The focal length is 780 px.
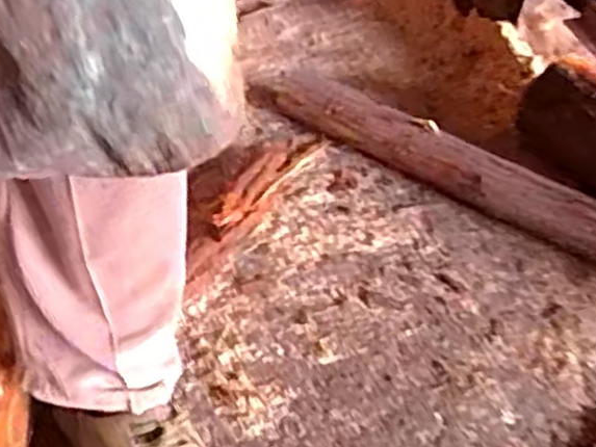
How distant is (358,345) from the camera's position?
0.795m

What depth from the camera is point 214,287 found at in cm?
84.1

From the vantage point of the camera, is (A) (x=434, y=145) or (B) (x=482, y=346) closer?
(B) (x=482, y=346)

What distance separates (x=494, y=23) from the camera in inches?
49.32

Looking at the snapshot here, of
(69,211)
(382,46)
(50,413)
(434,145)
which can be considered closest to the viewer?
(69,211)

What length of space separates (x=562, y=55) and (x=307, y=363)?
727 mm

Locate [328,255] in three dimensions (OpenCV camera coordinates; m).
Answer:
(0.035, 0.037, 0.909)

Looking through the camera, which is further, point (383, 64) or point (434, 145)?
point (383, 64)

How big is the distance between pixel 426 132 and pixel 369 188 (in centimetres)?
10.4

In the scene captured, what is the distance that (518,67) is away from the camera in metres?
1.182

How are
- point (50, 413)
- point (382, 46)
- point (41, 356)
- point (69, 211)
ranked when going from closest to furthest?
point (69, 211), point (41, 356), point (50, 413), point (382, 46)

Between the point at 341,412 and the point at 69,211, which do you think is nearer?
the point at 69,211

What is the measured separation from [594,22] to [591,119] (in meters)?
0.396

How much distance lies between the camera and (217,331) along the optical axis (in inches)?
31.15

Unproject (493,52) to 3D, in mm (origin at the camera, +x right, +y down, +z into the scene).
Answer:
(308, -271, 1234)

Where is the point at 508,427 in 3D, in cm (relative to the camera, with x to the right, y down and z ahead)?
(19.6, 19.1, 73.6)

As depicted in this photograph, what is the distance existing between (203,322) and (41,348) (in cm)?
23.4

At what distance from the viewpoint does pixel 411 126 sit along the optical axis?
1032 mm

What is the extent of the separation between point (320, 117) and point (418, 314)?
0.365 metres

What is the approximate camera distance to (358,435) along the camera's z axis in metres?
0.710

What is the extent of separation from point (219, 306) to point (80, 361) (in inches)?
9.94

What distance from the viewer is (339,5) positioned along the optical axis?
1.436 metres

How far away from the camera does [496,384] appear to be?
778 millimetres
